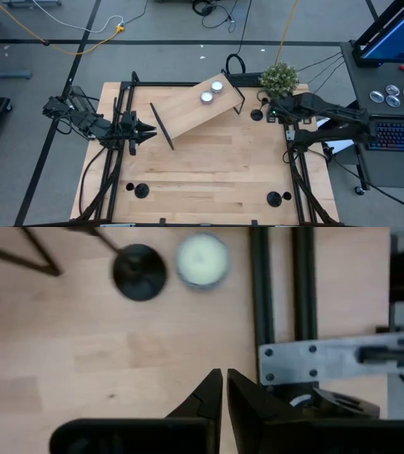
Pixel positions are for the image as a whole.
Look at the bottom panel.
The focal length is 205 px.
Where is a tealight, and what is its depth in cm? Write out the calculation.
Pixel: (202, 261)
Opposite edges: (176, 261), (228, 261)
Span in the image = 228 − 176 = 52 px
True span ≈ 5.9 cm
Depth = focal length × true span / span in the image = 205 × 5.9 / 52 = 23.3 cm
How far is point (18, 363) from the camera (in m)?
0.26
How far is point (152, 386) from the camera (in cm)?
26.7
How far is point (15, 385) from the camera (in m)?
0.26
